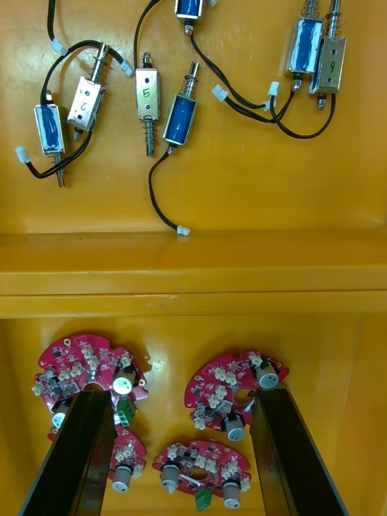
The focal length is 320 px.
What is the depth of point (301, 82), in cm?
19.6
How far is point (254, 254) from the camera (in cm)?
19.7
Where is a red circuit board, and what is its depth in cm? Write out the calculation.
Pixel: (218, 464)
Edges: (152, 464), (246, 470)
Size in pixels = √((246 - 152)² + (470 - 464)²) = 94 px
Physical size ≈ 9.0 cm
Depth = focal length · physical size / size in pixels = 320 · 9.0 / 94 = 30.6 cm
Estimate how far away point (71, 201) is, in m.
0.231
